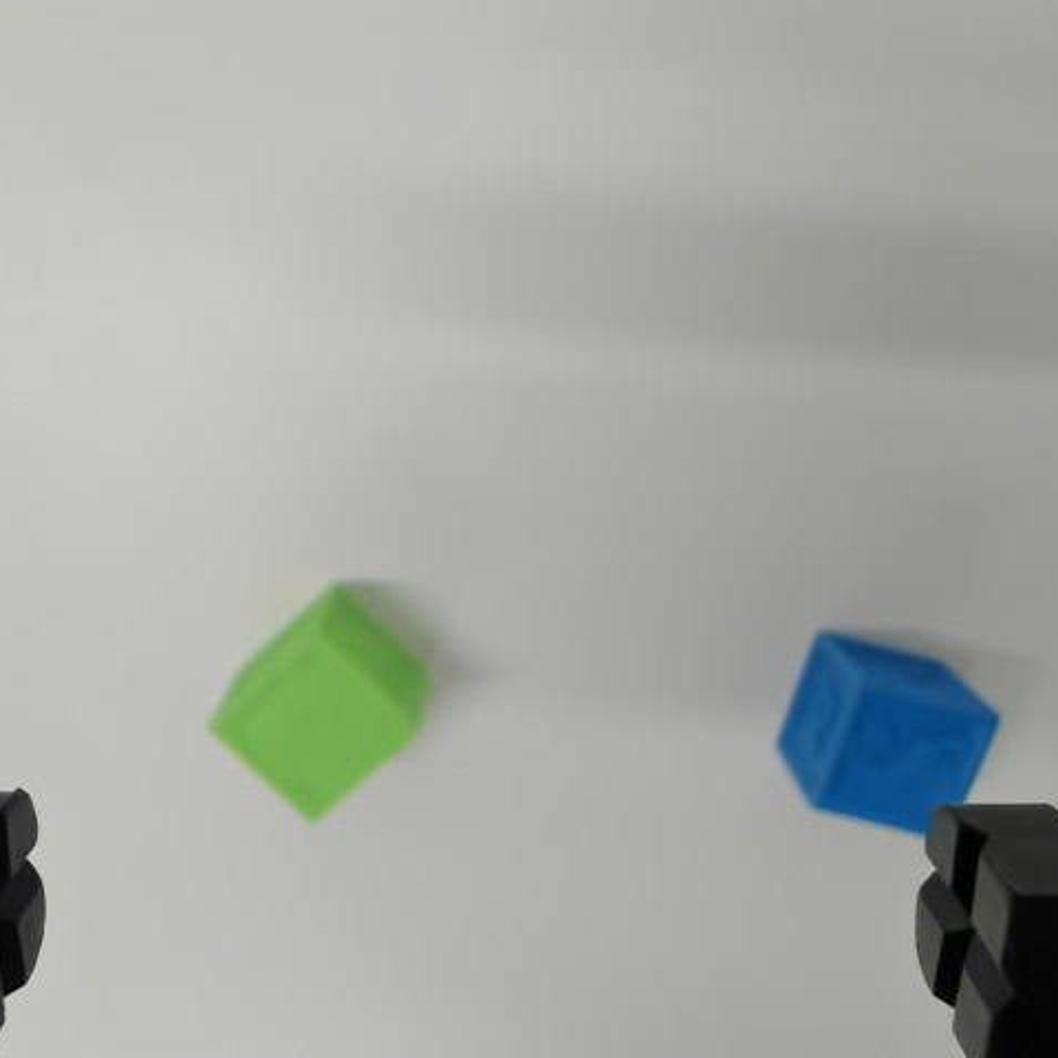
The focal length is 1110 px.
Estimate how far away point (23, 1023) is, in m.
0.489
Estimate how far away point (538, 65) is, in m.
0.398
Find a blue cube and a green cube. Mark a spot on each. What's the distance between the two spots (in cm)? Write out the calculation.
Blue cube: at (887, 737), depth: about 40.7 cm
Green cube: at (322, 706), depth: about 40.2 cm
Offset across the image: about 20.4 cm
Depth offset = 40.7 - 40.2 = 0.5 cm
Total distance = sqrt(offset across the image^2 + depth offset^2) = sqrt(20.4^2 + 0.5^2) = 20.4 cm
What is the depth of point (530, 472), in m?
0.434
